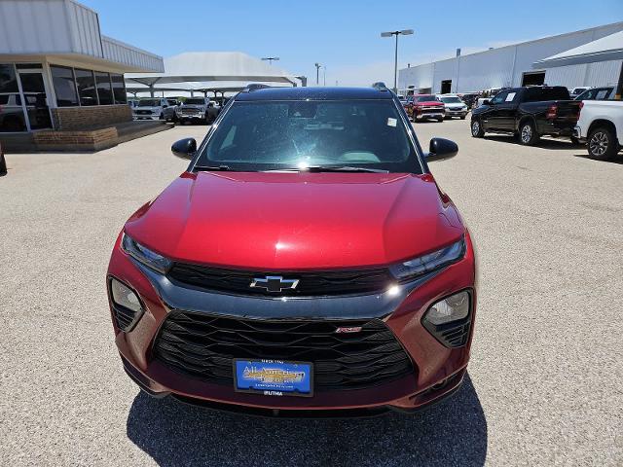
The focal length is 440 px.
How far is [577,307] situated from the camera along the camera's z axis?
358 centimetres

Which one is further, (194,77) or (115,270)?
(194,77)

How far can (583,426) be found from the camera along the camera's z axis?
2.28 m

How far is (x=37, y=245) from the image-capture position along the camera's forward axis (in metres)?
5.23

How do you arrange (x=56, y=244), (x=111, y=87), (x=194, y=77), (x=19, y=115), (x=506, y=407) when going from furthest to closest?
(x=194, y=77), (x=111, y=87), (x=19, y=115), (x=56, y=244), (x=506, y=407)

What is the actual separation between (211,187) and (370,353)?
1.32m

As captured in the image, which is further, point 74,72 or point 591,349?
point 74,72

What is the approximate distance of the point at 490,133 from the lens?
66.0 ft

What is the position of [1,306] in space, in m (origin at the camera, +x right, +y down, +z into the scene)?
(-2.57, 0.61, 3.65)

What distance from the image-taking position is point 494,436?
2227mm

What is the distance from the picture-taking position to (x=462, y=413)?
238cm

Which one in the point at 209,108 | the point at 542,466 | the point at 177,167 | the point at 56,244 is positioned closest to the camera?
the point at 542,466

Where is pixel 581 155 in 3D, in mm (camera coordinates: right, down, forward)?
(7785, -2258, 12695)

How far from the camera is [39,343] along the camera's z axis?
3078mm

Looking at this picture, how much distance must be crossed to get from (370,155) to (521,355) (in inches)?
66.0

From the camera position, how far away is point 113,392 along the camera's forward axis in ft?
8.43

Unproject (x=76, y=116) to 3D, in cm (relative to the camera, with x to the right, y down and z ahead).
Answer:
(-956, -477, 1792)

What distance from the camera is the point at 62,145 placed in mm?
14320

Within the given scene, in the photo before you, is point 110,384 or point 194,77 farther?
point 194,77

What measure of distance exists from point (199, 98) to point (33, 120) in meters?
13.5

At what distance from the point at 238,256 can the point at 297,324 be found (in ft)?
1.22

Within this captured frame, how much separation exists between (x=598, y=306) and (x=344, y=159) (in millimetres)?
2459

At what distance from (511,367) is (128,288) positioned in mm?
2322
